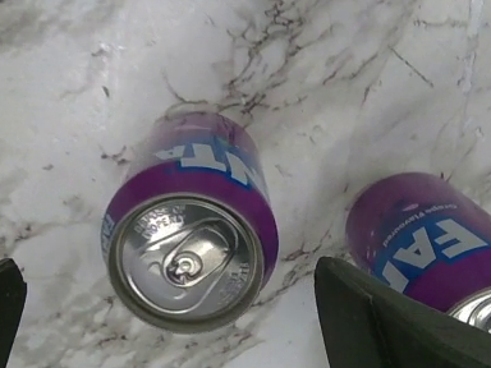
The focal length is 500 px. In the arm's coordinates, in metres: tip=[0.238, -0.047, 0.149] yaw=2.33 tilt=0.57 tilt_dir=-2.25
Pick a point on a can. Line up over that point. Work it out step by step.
Can: pixel (189, 237)
Spot straight below the gripper: (175, 243)
Error right in the image ≈ 0.005 m
Error up in the image ≈ 0.002 m
Image right, in the arm's axes = (cos(yaw), sin(yaw)) = (cos(2.33), sin(2.33)) = (-0.688, 0.725)
Image up, in the arm's axes = (-sin(yaw), cos(yaw)) = (-0.725, -0.688)
Move = error right × image right + error up × image up = 0.005 × (-0.688, 0.725) + 0.002 × (-0.725, -0.688) = (-0.005, 0.002) m
Target = tip + move = (0.238, -0.047) + (-0.005, 0.002) = (0.233, -0.045) m
Distance to move = √((-0.005)² + 0.002²) = 0.005 m
Already lined up (within 0.02 m)? 0.005 < 0.02, so yes
